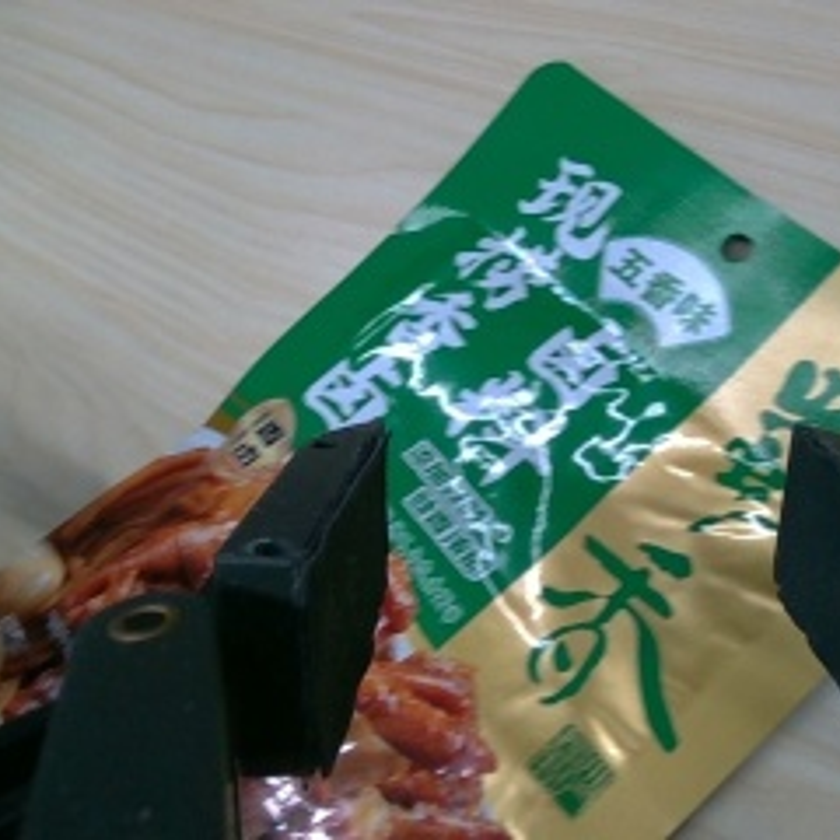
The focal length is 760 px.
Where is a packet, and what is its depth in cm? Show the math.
Location: (596, 327)
Edge pixels: (385, 242), (814, 660)
Apparent span = sqrt((814 - 385)^2 + (660 - 242)^2) = 599 px
True span: about 15.4 cm
Depth = focal length * true span / apparent span = 760 * 15.4 / 599 = 19.5 cm
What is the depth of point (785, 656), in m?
0.15
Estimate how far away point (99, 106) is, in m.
0.29
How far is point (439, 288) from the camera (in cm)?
20.8
